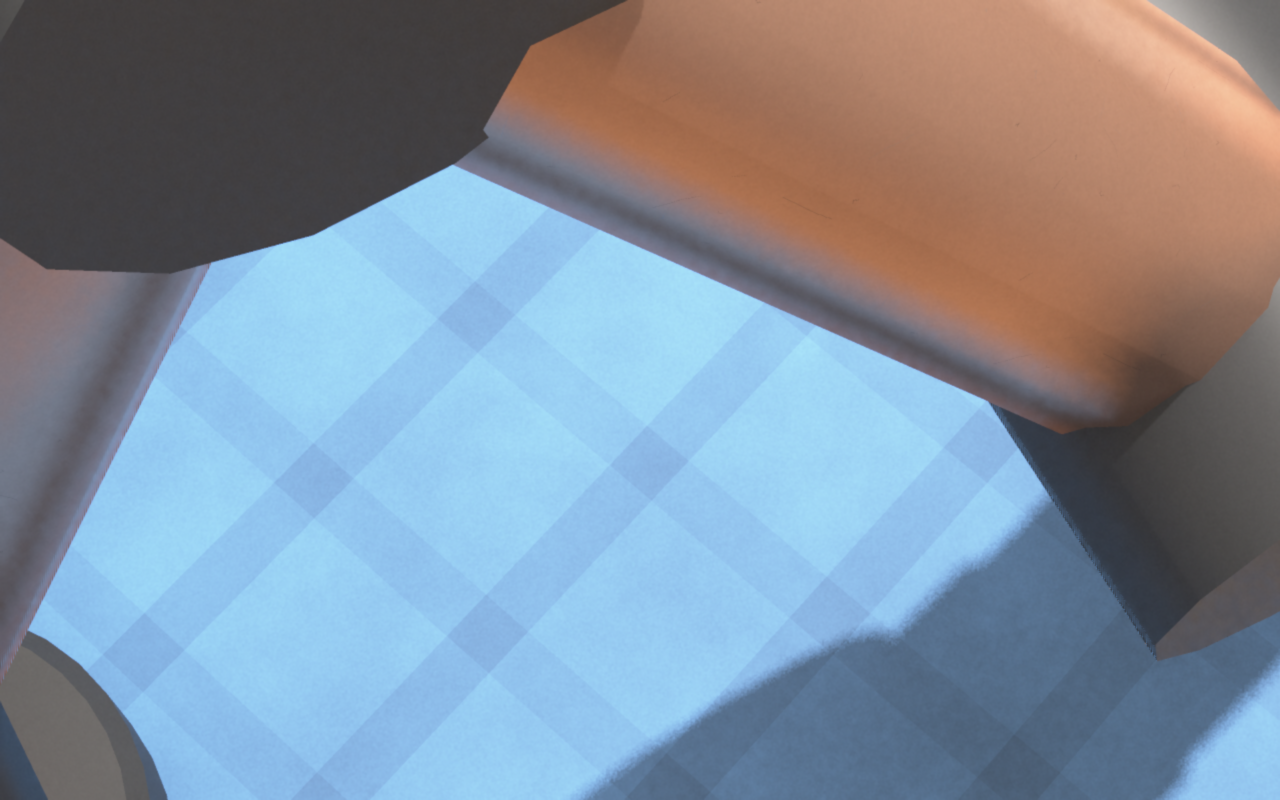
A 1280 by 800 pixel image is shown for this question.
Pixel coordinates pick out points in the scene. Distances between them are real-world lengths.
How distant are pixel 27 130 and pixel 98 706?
1.020 ft

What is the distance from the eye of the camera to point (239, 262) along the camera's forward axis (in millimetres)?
592

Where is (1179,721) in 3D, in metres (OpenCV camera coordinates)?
(0.116, 0.069, 0.554)

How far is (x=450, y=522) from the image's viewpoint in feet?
1.870

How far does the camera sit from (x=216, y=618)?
22.14 inches

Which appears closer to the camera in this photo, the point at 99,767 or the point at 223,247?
the point at 223,247

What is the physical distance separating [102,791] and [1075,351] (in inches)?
10.07

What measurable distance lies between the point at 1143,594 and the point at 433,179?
274 mm

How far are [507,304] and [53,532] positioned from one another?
253 mm

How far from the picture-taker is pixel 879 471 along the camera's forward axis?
57.4 cm

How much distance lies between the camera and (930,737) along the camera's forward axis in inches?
21.76

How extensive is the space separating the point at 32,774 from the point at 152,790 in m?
0.093

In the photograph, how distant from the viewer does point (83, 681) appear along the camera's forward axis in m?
0.524

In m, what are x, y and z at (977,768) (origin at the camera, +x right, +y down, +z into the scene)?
(0.072, 0.079, 0.550)

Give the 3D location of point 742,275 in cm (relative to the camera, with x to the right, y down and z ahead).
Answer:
(1.3, -1.5, 31.4)

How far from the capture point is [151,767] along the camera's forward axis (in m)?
0.536

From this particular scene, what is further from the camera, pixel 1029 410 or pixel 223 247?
pixel 1029 410

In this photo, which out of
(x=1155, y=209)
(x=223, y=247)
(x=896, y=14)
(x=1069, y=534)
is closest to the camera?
(x=223, y=247)

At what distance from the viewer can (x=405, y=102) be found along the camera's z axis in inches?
10.21

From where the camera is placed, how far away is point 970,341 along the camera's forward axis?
33.0 cm

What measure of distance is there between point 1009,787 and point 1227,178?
24.1cm

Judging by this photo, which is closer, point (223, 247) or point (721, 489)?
point (223, 247)

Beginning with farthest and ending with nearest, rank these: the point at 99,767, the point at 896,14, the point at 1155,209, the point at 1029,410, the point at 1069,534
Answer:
1. the point at 1069,534
2. the point at 99,767
3. the point at 1029,410
4. the point at 1155,209
5. the point at 896,14
